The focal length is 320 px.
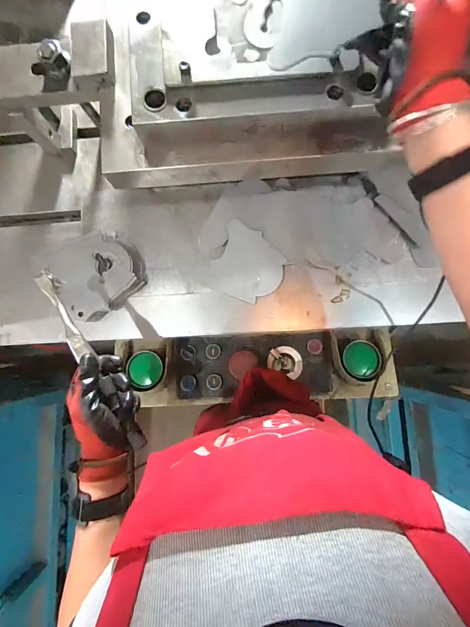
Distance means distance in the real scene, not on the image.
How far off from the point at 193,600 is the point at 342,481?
0.396ft

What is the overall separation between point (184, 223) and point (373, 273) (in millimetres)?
344

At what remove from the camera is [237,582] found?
0.189 meters

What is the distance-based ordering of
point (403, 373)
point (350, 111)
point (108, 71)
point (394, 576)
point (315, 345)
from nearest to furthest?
point (394, 576) < point (350, 111) < point (108, 71) < point (315, 345) < point (403, 373)

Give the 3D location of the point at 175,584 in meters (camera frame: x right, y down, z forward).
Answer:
(-0.037, 0.168, 0.197)

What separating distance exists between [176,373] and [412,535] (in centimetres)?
48.5

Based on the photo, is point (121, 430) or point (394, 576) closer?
point (394, 576)

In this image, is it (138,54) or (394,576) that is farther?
(138,54)

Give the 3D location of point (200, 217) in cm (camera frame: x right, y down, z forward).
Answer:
(-6.3, -17.3, 57.4)

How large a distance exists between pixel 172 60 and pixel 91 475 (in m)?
0.502

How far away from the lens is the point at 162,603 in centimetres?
19.1

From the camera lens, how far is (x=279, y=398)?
0.508 meters

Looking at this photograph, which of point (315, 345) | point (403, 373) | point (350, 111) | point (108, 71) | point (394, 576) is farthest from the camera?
point (403, 373)

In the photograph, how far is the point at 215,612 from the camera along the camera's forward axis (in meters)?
0.180

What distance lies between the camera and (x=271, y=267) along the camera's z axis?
21.57 inches

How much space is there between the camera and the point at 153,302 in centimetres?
56.2

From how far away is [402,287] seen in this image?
536mm

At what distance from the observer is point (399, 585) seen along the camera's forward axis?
0.170 meters

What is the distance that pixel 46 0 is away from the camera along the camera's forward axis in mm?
624

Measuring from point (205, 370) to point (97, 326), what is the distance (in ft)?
0.707

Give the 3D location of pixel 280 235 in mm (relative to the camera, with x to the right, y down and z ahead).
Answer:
(79, -136, 557)

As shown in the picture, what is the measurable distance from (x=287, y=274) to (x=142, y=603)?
0.462m

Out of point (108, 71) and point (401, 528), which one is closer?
point (401, 528)
